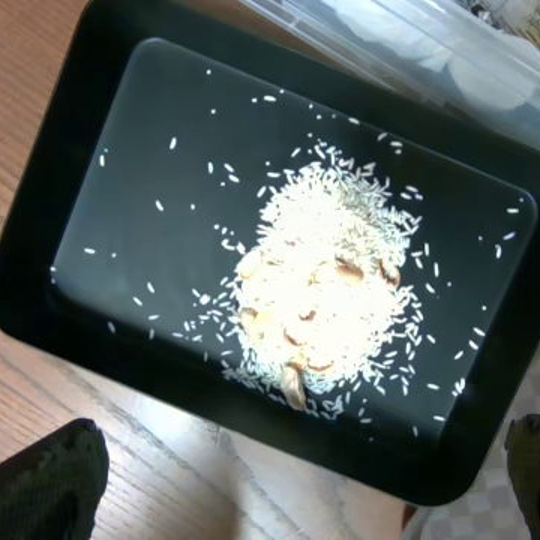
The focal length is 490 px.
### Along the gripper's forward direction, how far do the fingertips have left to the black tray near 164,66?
about 0.227 m

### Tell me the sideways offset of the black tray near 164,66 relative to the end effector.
left: 0.078 m

